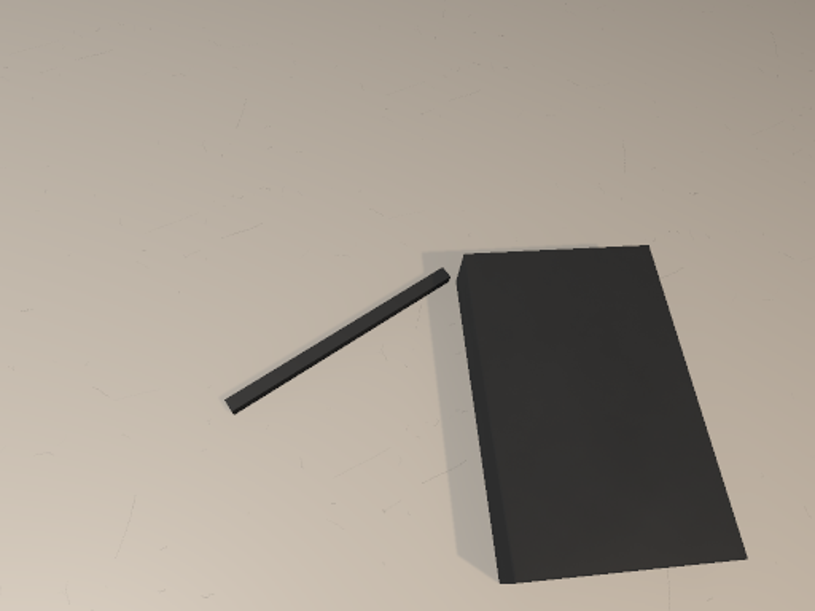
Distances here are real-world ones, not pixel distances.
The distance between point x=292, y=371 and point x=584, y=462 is 16.9 centimeters.
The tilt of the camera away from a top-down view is 26°.
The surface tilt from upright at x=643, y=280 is 90°.
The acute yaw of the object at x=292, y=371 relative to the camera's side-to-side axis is 36°.
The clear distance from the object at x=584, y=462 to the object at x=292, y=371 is 0.4 centimeters.
